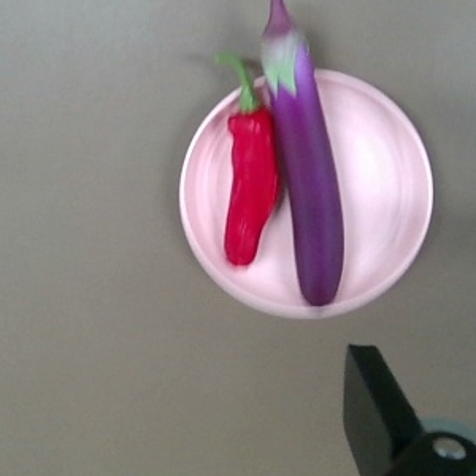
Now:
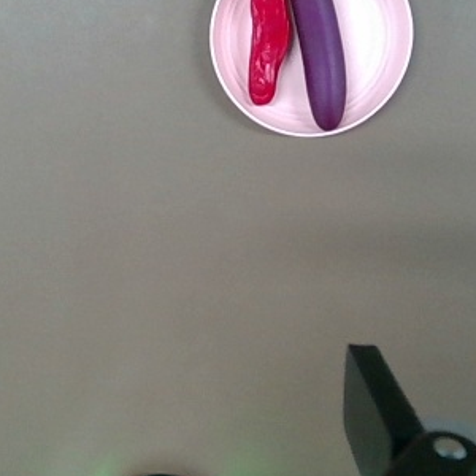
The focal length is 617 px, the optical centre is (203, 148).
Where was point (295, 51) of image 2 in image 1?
[285, 208]
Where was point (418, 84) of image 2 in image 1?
[435, 255]
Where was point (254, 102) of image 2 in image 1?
[231, 262]
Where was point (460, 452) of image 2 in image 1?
on the gripper
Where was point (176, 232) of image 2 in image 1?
[133, 396]
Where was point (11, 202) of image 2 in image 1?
out of view
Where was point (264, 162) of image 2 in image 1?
[241, 328]
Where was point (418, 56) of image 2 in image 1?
[438, 225]
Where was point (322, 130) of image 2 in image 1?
[312, 308]
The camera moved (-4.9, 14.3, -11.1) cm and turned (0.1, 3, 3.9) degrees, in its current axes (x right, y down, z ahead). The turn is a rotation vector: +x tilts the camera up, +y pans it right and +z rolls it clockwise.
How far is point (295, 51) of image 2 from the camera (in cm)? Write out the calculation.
In image 1: (285, 208)
Lens distortion: small
With the camera's turn undone = (285, 208) rotated by (-0.1, -3, -3.9) degrees = (256, 204)
Parallax in y = 204 − 51 = 153 px
Pixels from centre = 204 − 148 = 56 px
Depth = (focal length × move down − pixels from centre × move ahead) ÷ parallax = (617 × 14.3 − 56 × (-11.1)) ÷ 153 = (8823.1 − (-621.6)) ÷ 153 = 9444.7 ÷ 153 = 61.7 cm
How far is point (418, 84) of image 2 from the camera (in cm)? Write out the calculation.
In image 1: (435, 255)
Lens distortion: small
With the camera's turn undone = (435, 255) rotated by (-0.1, -3, -3.9) degrees = (405, 239)
Parallax in y = 239 − 84 = 155 px
Pixels from centre = 239 − 148 = 91 px
Depth = (focal length × move down − pixels from centre × move ahead) ÷ parallax = (617 × 14.3 − 91 × (-11.1)) ÷ 155 = (8823.1 − (-1010.1)) ÷ 155 = 9833.2 ÷ 155 = 63.4 cm
